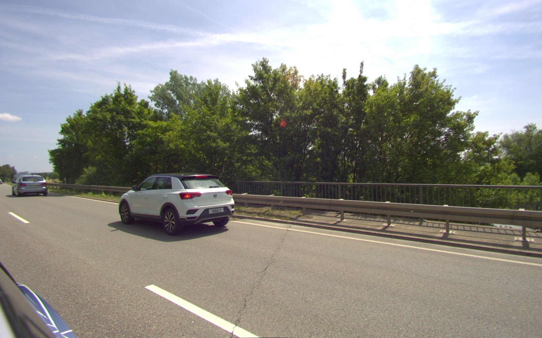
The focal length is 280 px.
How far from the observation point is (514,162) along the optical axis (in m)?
10.6

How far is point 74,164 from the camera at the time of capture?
34186 mm

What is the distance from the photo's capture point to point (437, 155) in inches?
407

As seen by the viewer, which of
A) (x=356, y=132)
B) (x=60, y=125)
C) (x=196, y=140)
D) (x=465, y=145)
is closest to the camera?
(x=465, y=145)

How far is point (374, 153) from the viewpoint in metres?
11.0

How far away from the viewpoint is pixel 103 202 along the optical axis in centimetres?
1663

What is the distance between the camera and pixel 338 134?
1189 cm

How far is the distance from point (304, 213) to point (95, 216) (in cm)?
807

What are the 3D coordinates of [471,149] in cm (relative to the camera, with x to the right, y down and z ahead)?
(772, -70, 1063)

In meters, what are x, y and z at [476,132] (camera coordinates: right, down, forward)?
(7.91, -1.31, 10.61)

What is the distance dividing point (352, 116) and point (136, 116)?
74.2ft

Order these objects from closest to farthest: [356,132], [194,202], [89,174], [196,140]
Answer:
[194,202] → [356,132] → [196,140] → [89,174]

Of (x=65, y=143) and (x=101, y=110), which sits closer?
(x=101, y=110)

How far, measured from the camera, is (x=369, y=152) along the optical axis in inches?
496

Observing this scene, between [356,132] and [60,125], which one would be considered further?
[60,125]

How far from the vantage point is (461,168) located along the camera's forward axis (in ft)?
31.7

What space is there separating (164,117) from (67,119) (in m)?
17.8

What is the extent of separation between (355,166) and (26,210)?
15585 mm

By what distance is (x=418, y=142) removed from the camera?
11.0 meters

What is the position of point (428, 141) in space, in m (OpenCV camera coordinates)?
(6.87, -1.08, 11.97)

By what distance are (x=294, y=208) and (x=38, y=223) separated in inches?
325

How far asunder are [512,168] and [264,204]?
33.0 feet

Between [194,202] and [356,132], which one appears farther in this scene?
[356,132]
